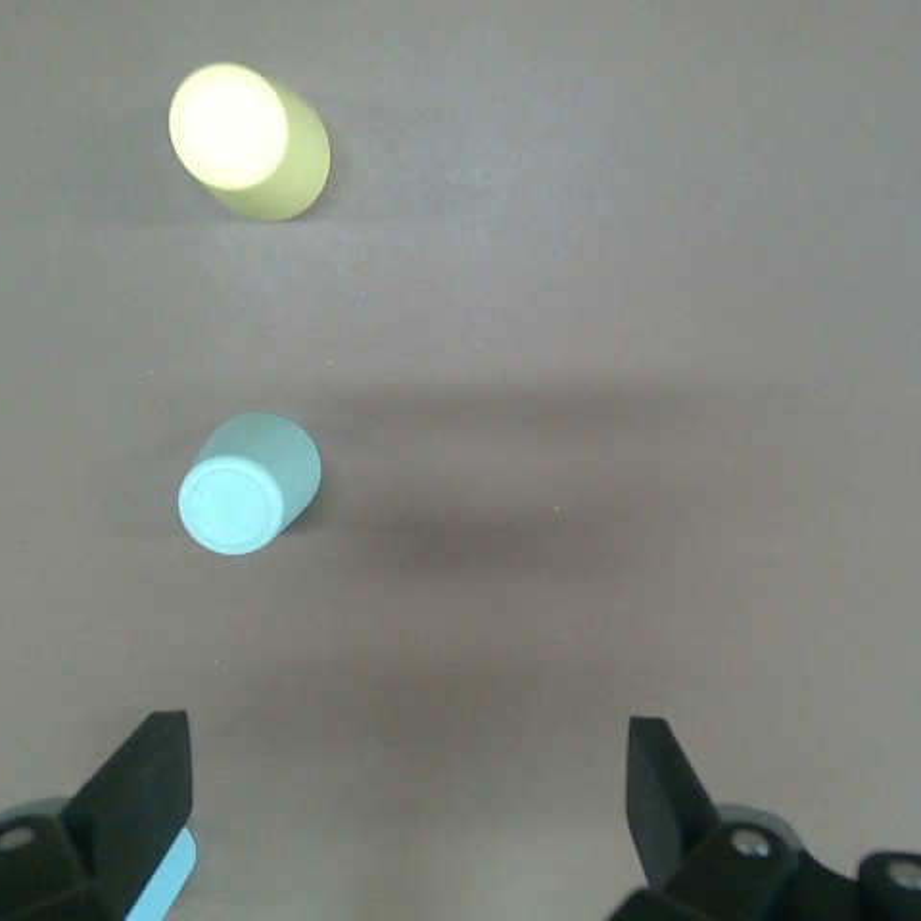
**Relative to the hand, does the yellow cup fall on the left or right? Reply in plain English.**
The yellow cup? left.

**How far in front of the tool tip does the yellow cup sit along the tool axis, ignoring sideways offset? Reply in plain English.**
I'd say 22 centimeters.

